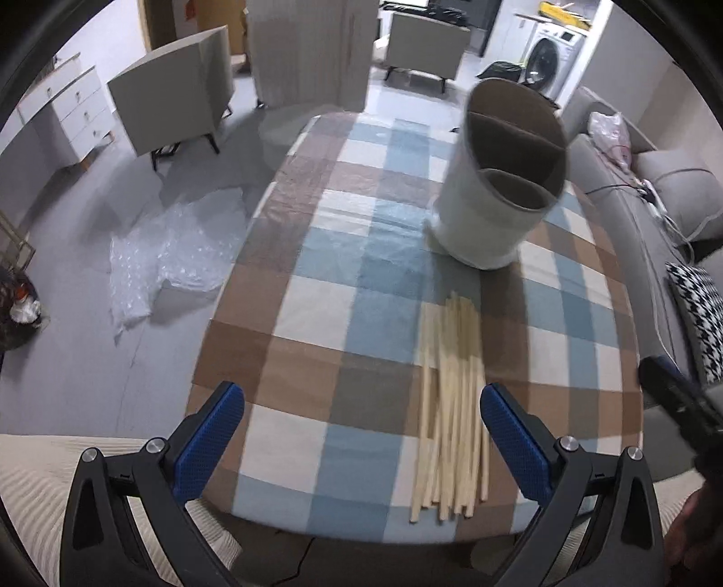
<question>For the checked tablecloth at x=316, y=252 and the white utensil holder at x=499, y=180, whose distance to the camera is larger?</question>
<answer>The checked tablecloth.</answer>
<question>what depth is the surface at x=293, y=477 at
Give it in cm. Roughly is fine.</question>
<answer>19 cm.</answer>
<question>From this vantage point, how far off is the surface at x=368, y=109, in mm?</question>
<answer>1048 mm.</answer>
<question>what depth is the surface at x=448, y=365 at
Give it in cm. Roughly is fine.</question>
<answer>24 cm.</answer>
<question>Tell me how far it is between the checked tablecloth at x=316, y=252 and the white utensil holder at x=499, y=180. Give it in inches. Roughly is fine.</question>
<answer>7 in.</answer>
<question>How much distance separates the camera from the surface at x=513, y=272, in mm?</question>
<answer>294 mm.</answer>
